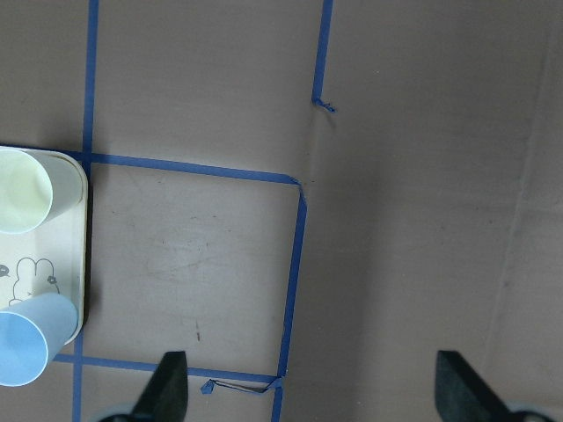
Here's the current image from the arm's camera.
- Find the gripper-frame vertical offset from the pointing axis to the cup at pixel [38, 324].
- The TCP, moving up or down in the tool frame to center on the cup at pixel [38, 324], needs to go 78 millimetres down.
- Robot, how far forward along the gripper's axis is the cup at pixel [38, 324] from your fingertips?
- 233 millimetres along the approach axis.
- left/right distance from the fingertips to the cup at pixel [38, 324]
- For the cup at pixel [38, 324]: 255 millimetres to the left.
